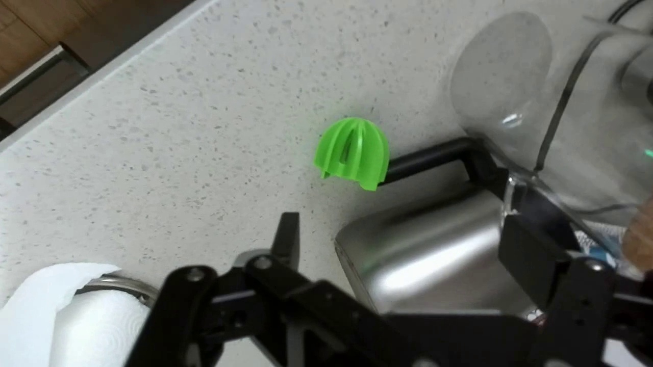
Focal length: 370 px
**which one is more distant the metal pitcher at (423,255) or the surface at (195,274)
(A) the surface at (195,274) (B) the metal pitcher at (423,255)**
B

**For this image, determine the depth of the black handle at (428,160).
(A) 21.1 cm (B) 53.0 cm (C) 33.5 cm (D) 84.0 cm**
C

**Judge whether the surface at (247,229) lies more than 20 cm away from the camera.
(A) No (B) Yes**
B

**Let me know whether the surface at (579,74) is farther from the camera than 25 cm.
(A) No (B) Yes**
B

